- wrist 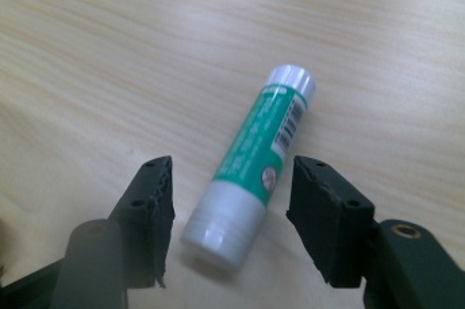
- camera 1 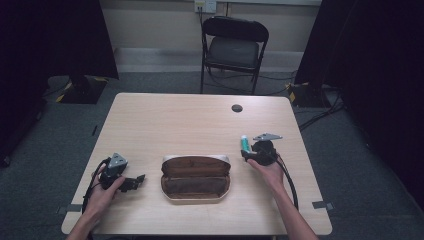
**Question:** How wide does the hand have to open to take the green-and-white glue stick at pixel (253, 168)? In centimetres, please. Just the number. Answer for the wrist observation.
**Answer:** 2.3

